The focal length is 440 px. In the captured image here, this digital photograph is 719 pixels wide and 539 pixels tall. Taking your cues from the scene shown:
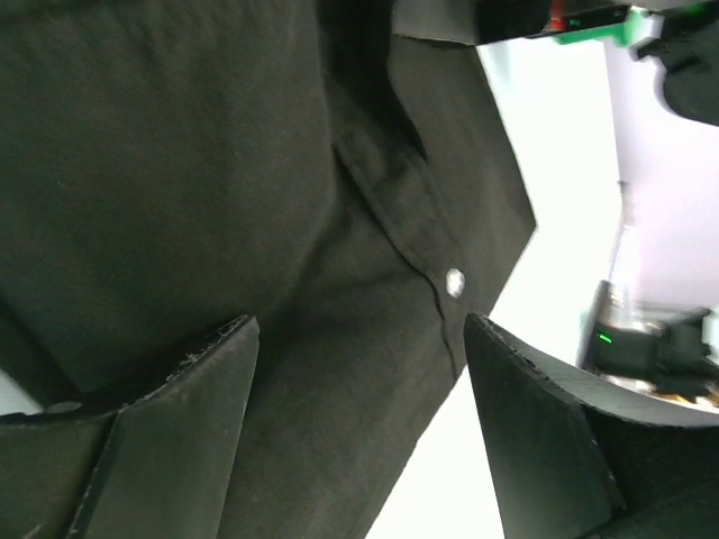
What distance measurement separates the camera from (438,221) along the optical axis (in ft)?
0.70

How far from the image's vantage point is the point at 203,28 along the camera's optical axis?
0.373 ft

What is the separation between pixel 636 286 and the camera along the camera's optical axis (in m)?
0.84

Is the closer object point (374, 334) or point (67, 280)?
point (67, 280)

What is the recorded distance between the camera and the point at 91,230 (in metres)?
0.10

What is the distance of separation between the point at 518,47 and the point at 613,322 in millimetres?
408

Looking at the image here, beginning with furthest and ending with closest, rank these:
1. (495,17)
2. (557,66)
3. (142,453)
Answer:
(557,66)
(495,17)
(142,453)

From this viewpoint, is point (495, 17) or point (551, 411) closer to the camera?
point (551, 411)

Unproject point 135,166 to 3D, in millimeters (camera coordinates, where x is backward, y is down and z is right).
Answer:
(-109, -24, -56)

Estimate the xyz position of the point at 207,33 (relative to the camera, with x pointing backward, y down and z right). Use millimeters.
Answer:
(-115, -60, -40)

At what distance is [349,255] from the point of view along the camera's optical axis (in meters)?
0.18

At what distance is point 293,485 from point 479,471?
20.6 centimetres

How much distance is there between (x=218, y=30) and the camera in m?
0.12

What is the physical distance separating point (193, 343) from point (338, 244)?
2.79 inches

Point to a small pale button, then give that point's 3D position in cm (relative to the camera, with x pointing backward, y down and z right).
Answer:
(455, 283), at (-22.5, 0.9, 4.7)

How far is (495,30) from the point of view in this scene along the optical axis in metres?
0.22

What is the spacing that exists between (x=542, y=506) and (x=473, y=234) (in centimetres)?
17.2

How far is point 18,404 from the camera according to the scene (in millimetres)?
102
